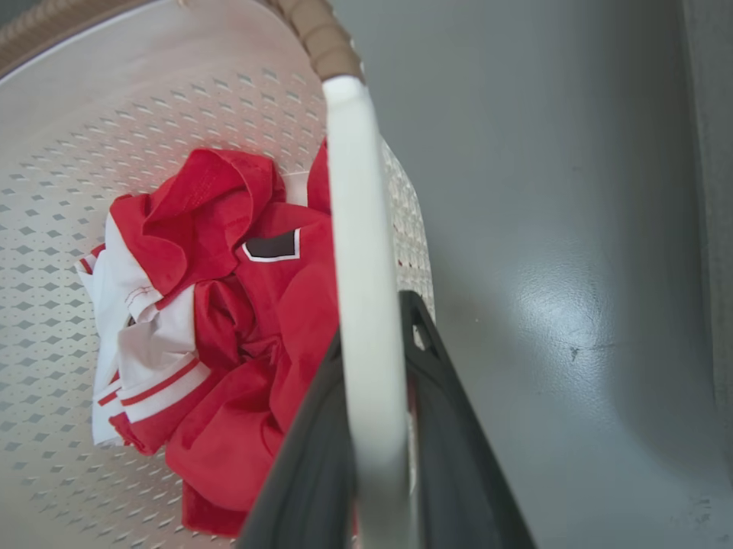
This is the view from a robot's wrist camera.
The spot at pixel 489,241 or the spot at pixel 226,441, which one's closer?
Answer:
The spot at pixel 226,441
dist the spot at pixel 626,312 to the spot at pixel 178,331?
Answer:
0.240 m
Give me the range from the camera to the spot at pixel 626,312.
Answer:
0.182 m
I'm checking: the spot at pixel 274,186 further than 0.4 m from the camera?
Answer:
No
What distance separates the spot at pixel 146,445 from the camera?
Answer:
0.189 m
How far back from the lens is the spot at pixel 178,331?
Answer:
0.216 m
